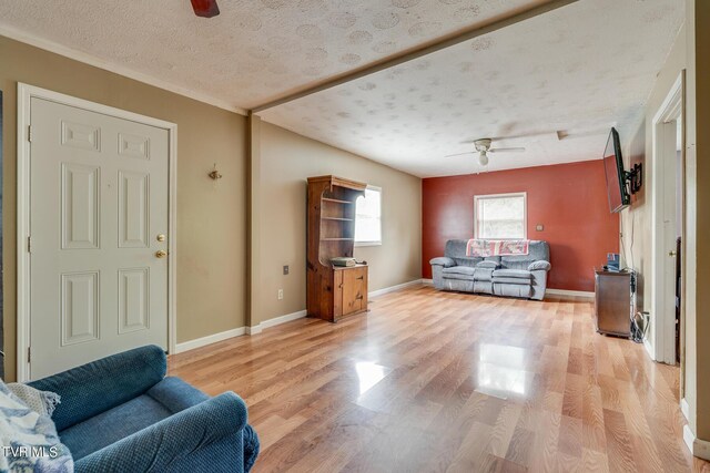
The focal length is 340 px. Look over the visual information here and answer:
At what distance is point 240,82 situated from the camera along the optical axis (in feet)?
9.93

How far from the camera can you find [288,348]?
10.6ft

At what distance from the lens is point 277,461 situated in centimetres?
164

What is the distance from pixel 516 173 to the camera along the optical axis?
6.52m

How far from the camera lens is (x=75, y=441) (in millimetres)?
1169

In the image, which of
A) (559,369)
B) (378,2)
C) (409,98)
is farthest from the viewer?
(409,98)

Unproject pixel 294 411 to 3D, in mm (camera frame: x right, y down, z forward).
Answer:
(-377, 1094, 2092)

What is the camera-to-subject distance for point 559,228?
611cm

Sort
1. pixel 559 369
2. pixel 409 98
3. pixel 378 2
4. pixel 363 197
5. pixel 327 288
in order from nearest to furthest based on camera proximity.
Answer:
pixel 378 2 < pixel 559 369 < pixel 409 98 < pixel 327 288 < pixel 363 197

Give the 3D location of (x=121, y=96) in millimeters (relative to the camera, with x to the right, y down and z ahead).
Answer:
(-1929, -1155, 2770)

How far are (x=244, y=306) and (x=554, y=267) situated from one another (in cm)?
544

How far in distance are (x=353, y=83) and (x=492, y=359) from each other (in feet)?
8.96

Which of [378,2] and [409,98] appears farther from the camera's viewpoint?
[409,98]

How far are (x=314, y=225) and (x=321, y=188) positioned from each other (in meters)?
0.49

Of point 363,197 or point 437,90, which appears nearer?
point 437,90

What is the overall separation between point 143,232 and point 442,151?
4170 millimetres

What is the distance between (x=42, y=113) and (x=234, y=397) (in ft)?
8.62

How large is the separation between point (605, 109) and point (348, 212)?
10.8 ft

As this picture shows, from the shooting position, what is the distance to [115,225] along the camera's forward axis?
2.75 meters

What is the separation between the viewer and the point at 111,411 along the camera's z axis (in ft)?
4.42

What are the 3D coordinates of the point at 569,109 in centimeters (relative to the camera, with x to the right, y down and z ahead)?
(228, -135, 355)

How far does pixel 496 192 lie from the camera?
6715mm

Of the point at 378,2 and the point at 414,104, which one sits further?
the point at 414,104
